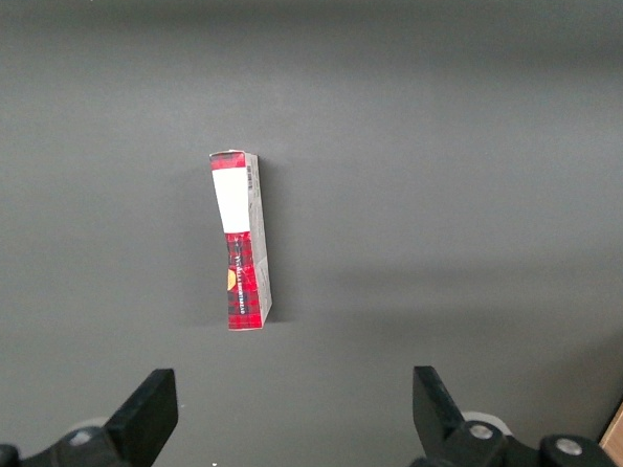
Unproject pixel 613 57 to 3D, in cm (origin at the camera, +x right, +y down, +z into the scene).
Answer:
(37.3, -21.8, 49.5)

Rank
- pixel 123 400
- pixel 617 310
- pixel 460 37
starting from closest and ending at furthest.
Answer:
pixel 460 37 < pixel 617 310 < pixel 123 400

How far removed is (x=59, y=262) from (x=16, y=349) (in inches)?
5.79

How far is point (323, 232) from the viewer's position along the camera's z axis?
542mm

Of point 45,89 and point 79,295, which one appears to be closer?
point 45,89

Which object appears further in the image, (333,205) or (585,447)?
(333,205)

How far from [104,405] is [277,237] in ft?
1.204

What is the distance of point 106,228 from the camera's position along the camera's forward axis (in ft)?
1.787

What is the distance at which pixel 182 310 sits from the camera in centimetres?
56.4

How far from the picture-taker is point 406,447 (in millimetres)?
603

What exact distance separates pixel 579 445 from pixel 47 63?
0.628 metres

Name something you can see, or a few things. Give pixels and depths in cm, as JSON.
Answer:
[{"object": "red-and-grey carton box", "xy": [240, 241], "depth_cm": 47.2}]

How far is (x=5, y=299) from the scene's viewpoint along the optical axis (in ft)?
1.852

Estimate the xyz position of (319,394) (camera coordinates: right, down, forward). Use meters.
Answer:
(0.012, 0.233, 0.582)

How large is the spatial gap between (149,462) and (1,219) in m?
0.566

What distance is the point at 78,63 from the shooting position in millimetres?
511

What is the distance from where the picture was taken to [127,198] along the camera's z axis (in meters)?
0.538

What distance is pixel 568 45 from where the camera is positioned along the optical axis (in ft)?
1.621
